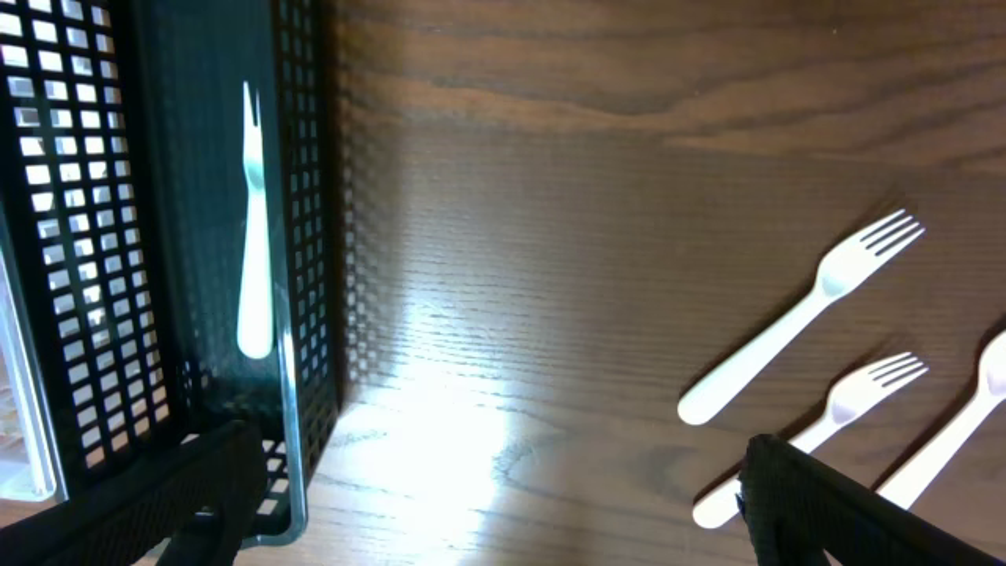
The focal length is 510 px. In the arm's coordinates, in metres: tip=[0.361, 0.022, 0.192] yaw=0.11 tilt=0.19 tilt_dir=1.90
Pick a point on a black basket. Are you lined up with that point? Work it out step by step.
Black basket: pixel (128, 71)
Where the gripper would land: (515, 255)
Offset right in the picture ≈ -0.206 m
Offset up in the picture ≈ 0.099 m
Picture right, in the arm's axes = (cos(yaw), sin(yaw)) = (cos(0.11), sin(0.11)) = (0.994, 0.110)
Picture up, in the arm's axes = (-sin(yaw), cos(yaw)) = (-0.110, 0.994)
Move = offset right * picture right + offset up * picture up = -0.206 * (0.994, 0.110) + 0.099 * (-0.110, 0.994) = (-0.216, 0.076) m
New position = tip + move = (0.361, 0.022) + (-0.216, 0.076) = (0.145, 0.098) m
Distance to move = sqrt((-0.216)^2 + 0.076^2) = 0.229 m
Lined up (within 0.02 m)? 0.229 >= 0.02, so no
